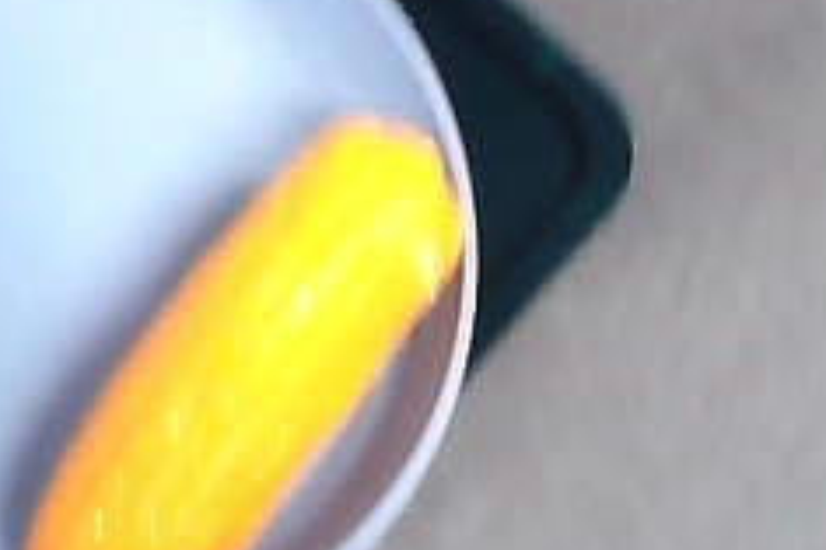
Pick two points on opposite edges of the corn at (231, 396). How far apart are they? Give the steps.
Real size ≈ 4.7 cm
Edges: (146, 333), (314, 458)
Size in the image = sqrt((314 - 146)^2 + (458 - 333)^2) = 209 px
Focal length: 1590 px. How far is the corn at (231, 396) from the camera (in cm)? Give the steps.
Depth = focal length * real size / size in the image = 1590 * 4.7 / 209 = 35.8 cm
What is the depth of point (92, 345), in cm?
38.0
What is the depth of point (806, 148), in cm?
43.2
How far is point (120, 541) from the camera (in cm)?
33.8
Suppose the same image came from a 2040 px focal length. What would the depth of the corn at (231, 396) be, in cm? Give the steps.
Depth = focal length * real size / size in the image = 2040 * 4.7 / 209 = 45.9 cm
